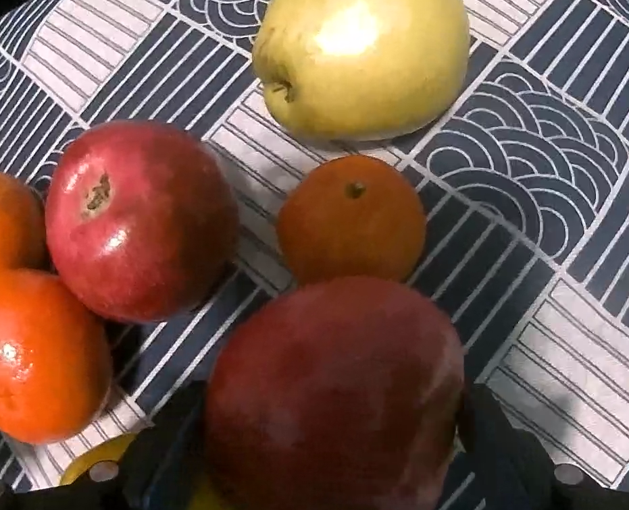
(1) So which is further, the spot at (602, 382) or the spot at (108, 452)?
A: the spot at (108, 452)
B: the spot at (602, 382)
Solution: B
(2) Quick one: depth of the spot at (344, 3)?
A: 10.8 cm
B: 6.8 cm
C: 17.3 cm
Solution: A
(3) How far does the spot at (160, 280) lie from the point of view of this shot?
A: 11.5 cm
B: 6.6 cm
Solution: A
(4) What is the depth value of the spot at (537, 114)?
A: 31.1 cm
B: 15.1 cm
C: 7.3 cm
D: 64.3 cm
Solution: B
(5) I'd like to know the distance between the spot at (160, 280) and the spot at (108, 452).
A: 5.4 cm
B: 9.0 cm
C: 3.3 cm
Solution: A
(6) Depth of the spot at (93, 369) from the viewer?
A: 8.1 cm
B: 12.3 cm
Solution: B
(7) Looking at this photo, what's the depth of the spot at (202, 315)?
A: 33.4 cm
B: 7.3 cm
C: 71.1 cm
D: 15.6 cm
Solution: D
